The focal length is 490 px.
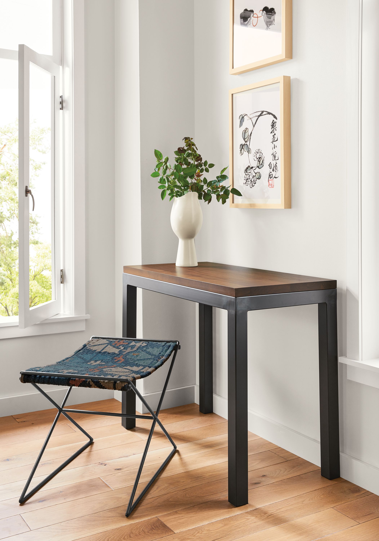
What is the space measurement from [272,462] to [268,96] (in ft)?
5.55

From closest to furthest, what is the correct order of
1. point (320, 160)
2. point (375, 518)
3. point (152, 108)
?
point (375, 518) < point (320, 160) < point (152, 108)

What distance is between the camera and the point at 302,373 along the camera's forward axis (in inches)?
87.8

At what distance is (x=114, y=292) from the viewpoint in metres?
3.14

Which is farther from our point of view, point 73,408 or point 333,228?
point 73,408

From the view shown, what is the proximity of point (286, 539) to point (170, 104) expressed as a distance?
2.27 metres

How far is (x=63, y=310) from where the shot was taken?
3043mm

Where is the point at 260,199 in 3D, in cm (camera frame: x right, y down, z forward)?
(35, -35, 241)

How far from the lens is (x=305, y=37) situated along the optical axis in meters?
2.13

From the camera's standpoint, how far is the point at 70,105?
2.91m

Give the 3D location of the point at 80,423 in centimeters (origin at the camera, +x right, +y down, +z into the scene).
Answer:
(-60, 84, 269)

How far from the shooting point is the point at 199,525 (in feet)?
5.74

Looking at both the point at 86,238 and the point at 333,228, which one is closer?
the point at 333,228

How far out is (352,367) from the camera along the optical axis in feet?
6.44

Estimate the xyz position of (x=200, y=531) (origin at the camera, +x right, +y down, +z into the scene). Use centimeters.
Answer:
(4, 91, 171)

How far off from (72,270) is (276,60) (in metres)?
1.64

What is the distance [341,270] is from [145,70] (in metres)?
1.61

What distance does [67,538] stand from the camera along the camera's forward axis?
5.49 feet

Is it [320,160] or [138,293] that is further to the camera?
[138,293]

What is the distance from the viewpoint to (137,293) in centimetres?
283

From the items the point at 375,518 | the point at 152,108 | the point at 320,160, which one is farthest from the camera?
the point at 152,108

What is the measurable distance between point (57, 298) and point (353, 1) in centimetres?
218

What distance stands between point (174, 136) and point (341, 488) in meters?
2.02
